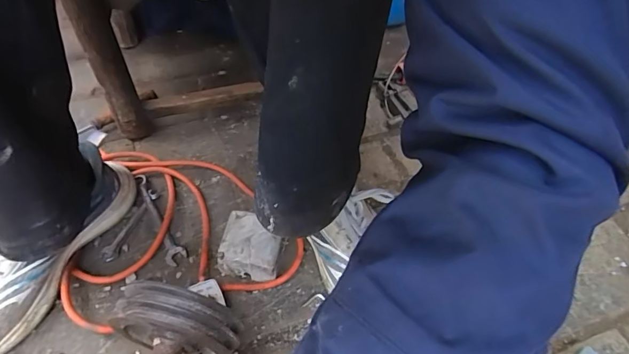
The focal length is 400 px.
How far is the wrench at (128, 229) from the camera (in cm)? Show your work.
Edge pixels: (156, 194), (108, 262)
Actual size parallel to the image plane ≈ 11.2 cm
Size in pixels = √((156 - 108)² + (262 - 194)²) = 83 px
Distance = focal length × actual size / size in pixels = 400 × 11.2 / 83 = 54.0 cm
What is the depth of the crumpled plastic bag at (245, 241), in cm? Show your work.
Edge pixels: (251, 212), (251, 280)
Actual size parallel to the image plane ≈ 8.5 cm
Size in pixels = 280 - 212 = 68 px
Distance = focal length × actual size / size in pixels = 400 × 8.5 / 68 = 50.0 cm
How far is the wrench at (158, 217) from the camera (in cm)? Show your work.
Edge pixels: (142, 174), (176, 266)
Actual size parallel to the image plane ≈ 13.3 cm
Size in pixels = √((176 - 142)² + (266 - 174)²) = 98 px
Distance = focal length × actual size / size in pixels = 400 × 13.3 / 98 = 54.3 cm
